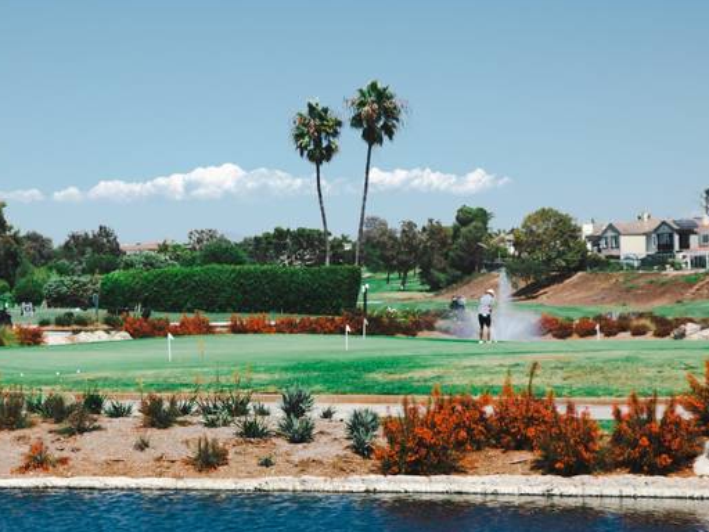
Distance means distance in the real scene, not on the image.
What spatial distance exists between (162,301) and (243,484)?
188 feet

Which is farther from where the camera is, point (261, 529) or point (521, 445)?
point (521, 445)

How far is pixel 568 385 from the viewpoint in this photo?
2668 cm

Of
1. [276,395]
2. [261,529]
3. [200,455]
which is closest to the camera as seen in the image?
[261,529]

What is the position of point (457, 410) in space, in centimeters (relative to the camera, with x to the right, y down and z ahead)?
(172, 243, 2045)

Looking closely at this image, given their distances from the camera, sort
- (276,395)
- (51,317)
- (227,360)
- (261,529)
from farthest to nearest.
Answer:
(51,317) > (227,360) > (276,395) > (261,529)

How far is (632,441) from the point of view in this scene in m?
19.2

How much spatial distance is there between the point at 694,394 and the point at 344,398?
7.78 meters

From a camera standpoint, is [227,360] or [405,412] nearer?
[405,412]

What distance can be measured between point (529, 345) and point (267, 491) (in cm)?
2048

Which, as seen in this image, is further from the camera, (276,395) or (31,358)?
(31,358)

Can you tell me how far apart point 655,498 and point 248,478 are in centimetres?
613

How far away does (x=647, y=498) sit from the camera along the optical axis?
59.4 feet

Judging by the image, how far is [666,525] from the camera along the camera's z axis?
16480 millimetres

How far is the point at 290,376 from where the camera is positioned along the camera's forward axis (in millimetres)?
30062

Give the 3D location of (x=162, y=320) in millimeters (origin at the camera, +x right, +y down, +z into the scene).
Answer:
(-8973, 2580, 55352)

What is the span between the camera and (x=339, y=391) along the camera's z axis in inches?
1079

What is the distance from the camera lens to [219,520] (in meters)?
16.7

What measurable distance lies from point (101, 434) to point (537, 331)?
31813 mm

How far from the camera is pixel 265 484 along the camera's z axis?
61.6 ft

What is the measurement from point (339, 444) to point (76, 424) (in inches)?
194

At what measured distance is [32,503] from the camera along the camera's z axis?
1775 cm

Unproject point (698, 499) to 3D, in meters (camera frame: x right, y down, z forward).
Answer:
(4.98, 3.39, 18.10)
